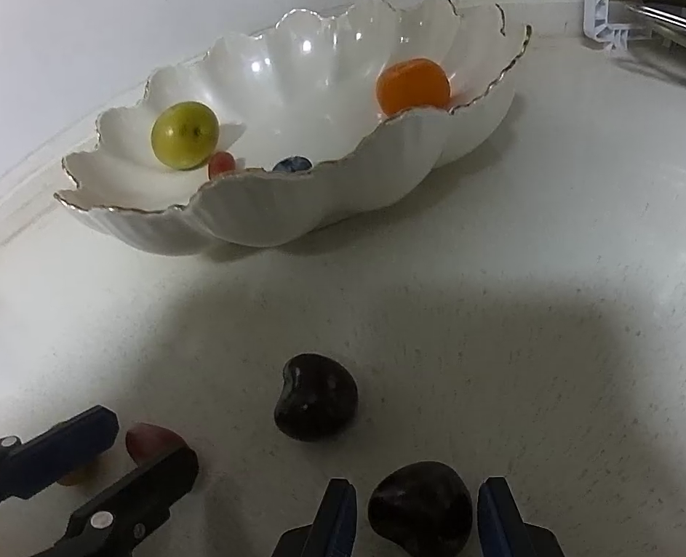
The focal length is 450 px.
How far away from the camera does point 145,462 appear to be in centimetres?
12.5

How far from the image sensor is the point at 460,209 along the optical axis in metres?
0.213

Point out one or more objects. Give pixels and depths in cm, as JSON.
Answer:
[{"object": "dark glossy fruit", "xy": [315, 406], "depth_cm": 13.7}]

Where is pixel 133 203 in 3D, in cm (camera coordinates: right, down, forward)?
(-13.2, -5.2, 25.9)

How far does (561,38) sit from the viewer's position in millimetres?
382

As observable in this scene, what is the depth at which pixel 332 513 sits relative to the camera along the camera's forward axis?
9.5 cm

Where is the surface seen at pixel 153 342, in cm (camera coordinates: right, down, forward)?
(-9.5, 2.7, 20.7)

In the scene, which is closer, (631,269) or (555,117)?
(631,269)

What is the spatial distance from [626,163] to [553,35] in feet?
0.841

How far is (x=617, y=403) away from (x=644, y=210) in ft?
0.375

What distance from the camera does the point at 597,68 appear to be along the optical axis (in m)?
0.318

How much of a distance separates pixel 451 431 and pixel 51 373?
0.734 feet

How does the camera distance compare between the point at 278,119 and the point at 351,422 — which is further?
the point at 278,119

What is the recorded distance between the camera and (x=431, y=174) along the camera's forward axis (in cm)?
23.9

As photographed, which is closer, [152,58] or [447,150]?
[447,150]

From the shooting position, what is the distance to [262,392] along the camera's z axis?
0.168 m

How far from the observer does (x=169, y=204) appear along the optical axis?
0.269m

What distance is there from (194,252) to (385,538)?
15.3cm
